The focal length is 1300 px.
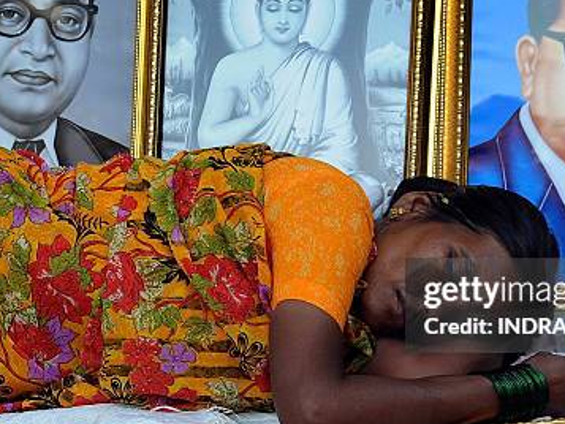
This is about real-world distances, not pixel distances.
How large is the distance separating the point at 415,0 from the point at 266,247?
1113mm

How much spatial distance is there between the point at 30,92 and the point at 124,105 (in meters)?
0.23

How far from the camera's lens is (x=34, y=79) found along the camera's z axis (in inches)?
124

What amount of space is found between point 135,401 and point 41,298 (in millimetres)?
241

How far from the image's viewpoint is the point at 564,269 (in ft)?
9.15

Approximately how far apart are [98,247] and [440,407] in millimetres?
660

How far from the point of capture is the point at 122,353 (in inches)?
87.7

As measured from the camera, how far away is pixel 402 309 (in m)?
2.12

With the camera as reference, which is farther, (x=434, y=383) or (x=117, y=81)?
(x=117, y=81)

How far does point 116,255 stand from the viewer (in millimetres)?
2205

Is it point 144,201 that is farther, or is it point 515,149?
point 515,149

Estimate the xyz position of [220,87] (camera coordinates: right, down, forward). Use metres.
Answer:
(-0.14, -0.29, 3.05)

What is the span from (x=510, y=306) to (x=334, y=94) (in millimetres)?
1046

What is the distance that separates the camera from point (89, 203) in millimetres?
2262

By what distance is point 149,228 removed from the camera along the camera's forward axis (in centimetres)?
221

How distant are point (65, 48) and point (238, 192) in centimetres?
116

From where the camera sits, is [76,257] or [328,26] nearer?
[76,257]

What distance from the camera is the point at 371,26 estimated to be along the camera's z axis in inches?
119

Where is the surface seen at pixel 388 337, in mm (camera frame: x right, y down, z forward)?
(176, 209, 2151)

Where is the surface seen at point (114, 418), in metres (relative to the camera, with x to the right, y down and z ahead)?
(-0.28, 0.35, 2.21)

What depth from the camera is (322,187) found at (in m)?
2.08
